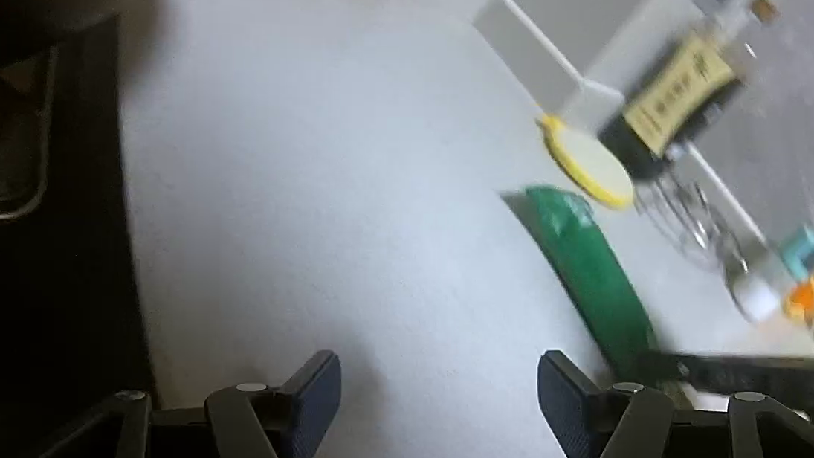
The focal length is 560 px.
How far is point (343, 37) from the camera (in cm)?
48.3
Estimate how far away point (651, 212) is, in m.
0.602
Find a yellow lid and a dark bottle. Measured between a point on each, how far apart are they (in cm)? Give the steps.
Yellow lid: pixel (588, 165), depth ~ 55.0 cm
Dark bottle: pixel (681, 94), depth ~ 58.2 cm
Offset in the image plane ~ 15.2 cm
Depth offset = 58.2 - 55.0 = 3.2 cm
Straight-line distance = sqrt(offset in the image plane**2 + depth offset**2) = sqrt(15.2**2 + 3.2**2) = 15.5 cm
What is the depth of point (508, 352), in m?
0.328
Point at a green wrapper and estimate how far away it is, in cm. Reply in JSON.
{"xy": [592, 273], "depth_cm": 38.9}
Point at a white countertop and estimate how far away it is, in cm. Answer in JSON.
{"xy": [317, 198], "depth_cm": 32.8}
